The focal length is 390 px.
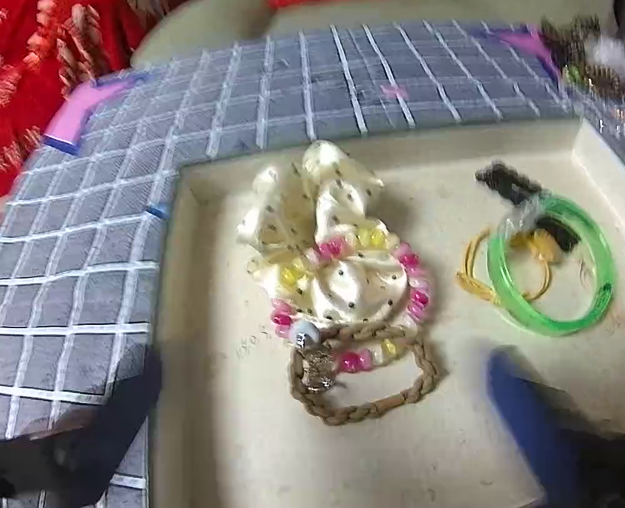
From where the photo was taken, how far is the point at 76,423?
0.222 feet

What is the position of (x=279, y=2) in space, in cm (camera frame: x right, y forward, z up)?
(-8.8, 82.1, 63.3)

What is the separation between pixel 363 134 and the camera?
22.7 cm

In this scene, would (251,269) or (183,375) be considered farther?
(251,269)

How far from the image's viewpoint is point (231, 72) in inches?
14.42

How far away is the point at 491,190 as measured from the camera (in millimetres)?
226

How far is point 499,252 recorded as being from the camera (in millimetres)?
173

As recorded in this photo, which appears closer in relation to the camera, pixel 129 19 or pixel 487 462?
pixel 487 462

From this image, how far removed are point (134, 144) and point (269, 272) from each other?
0.717ft

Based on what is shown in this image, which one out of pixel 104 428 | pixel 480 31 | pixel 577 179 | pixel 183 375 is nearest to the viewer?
pixel 104 428

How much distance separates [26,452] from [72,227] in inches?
9.58

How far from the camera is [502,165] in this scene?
23.5 centimetres

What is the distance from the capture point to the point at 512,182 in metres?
0.222

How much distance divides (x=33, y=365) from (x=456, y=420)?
24.0cm

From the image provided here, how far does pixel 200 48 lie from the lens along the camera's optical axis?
0.594m

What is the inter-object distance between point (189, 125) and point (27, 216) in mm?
170

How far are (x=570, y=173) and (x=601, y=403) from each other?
168mm

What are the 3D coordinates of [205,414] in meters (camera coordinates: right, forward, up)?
(-0.050, 0.165, -0.075)

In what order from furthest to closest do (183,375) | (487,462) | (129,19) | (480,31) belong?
(129,19)
(480,31)
(183,375)
(487,462)

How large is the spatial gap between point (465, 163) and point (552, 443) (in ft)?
0.695

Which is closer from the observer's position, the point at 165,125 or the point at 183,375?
the point at 183,375

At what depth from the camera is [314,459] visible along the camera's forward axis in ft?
0.489

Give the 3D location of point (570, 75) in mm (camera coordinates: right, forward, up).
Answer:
(263, 296, 179)
